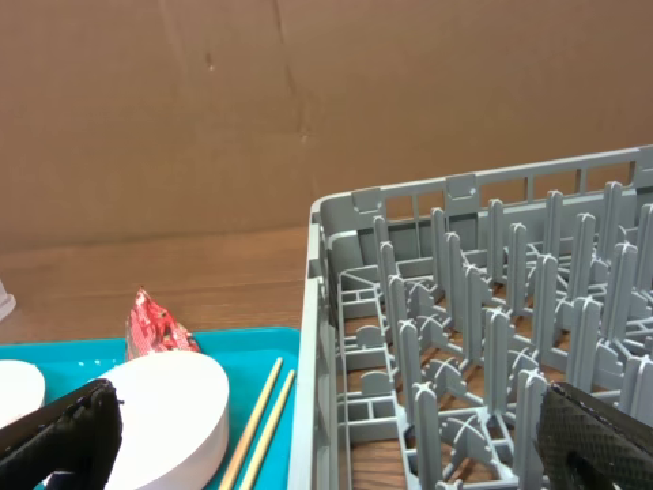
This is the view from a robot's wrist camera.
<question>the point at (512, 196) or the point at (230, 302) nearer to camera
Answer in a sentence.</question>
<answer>It's the point at (230, 302).</answer>
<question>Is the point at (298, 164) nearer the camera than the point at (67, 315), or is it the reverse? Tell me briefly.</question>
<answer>Going with the point at (67, 315).</answer>
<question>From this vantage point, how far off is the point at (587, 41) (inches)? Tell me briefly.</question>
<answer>About 19.5in.</answer>
